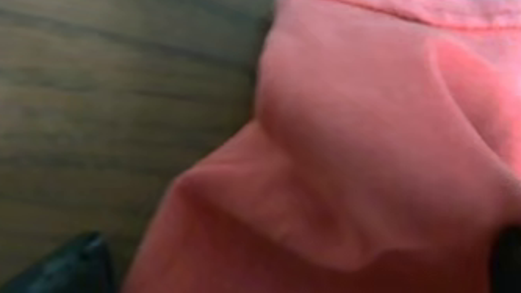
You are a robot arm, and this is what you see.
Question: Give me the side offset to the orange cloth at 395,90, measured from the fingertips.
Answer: right: 2.1 cm

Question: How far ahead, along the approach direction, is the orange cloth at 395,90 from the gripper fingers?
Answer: 3.0 cm

